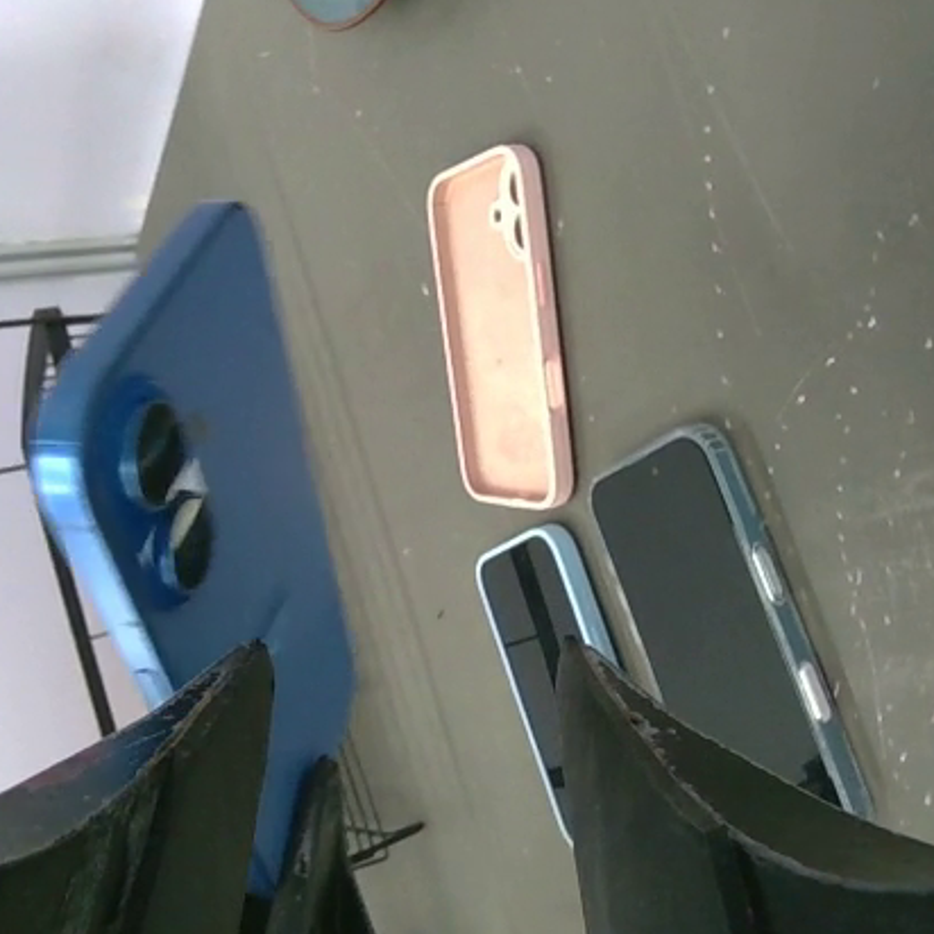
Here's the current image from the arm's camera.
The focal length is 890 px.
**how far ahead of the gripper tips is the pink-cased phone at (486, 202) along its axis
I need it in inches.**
11.1 in ahead.

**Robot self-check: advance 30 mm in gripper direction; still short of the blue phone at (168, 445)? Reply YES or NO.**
NO

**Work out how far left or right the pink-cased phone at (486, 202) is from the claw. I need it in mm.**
26 mm right, more or less.

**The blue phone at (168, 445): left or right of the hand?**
left

